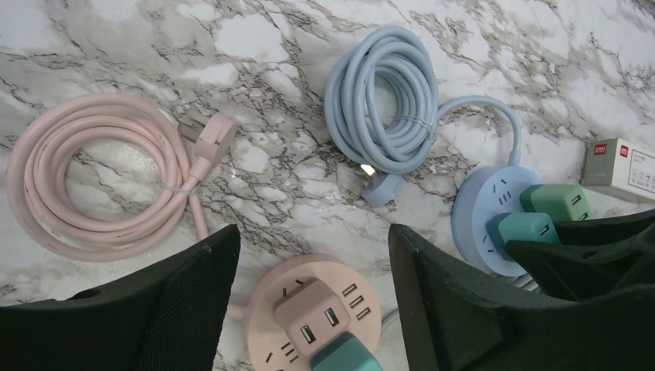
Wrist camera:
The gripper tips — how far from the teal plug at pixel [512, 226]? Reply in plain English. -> Straight-line range from the fingertips to the teal plug at pixel [512, 226]: 21.2 centimetres.
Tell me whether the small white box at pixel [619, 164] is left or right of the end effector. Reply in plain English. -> The small white box at pixel [619, 164] lies to the gripper's right.
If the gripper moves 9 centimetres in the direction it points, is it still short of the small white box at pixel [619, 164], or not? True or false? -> true
